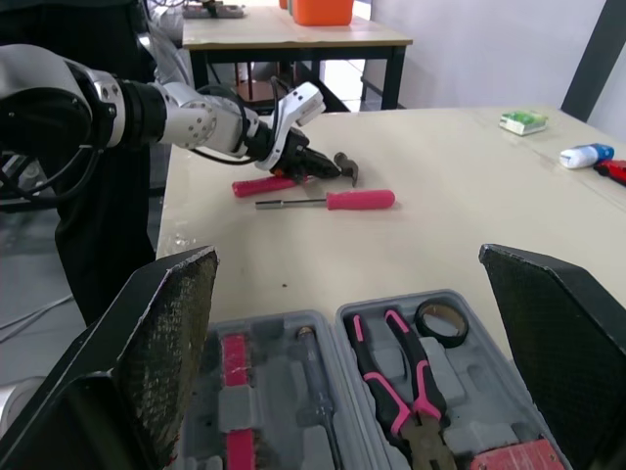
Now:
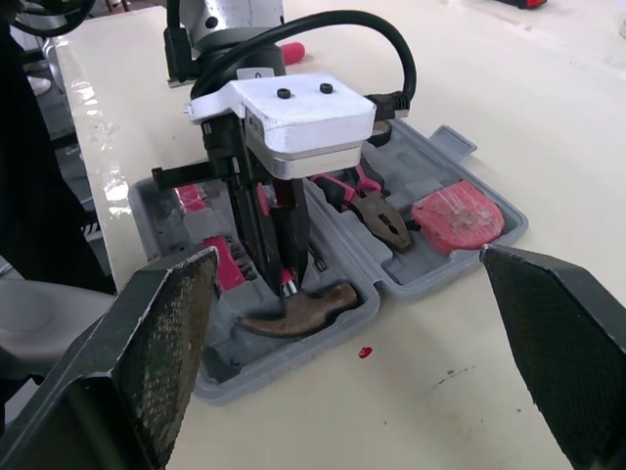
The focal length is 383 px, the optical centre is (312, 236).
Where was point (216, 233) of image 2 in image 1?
[247, 425]
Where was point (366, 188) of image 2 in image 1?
[423, 413]
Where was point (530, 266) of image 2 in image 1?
on the gripper
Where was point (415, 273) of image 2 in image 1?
out of view
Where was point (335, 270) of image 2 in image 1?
out of view
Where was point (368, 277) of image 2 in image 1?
out of view
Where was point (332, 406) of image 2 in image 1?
out of view
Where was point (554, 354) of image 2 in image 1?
on the gripper
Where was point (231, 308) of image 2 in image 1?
out of view
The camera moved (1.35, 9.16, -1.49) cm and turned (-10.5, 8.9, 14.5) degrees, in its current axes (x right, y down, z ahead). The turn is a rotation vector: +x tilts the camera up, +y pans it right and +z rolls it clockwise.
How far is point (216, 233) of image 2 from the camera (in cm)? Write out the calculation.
In image 1: (247, 425)
Lens distortion: small
With the camera's turn undone = (247, 425) rotated by (10.5, -8.9, -14.5) degrees = (231, 365)
Shift in y = 365 - 233 = 132 px
Pixels from centre = 365 - 236 = 129 px
Depth = (focal length · move down - pixels from centre · move ahead) / shift = (383 · 9.16 - 129 · (-1.49)) / 132 = (3508.28 - (-192.21)) / 132 = 3700.49 / 132 = 28.0 cm
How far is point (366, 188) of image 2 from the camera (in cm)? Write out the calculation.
In image 1: (423, 413)
Lens distortion: small
With the camera's turn undone = (423, 413) rotated by (10.5, -8.9, -14.5) degrees = (385, 307)
Shift in y = 307 - 188 = 119 px
Pixels from centre = 307 - 236 = 71 px
Depth = (focal length · move down - pixels from centre · move ahead) / shift = (383 · 9.16 - 71 · (-1.49)) / 119 = (3508.28 - (-105.79)) / 119 = 3614.07 / 119 = 30.4 cm
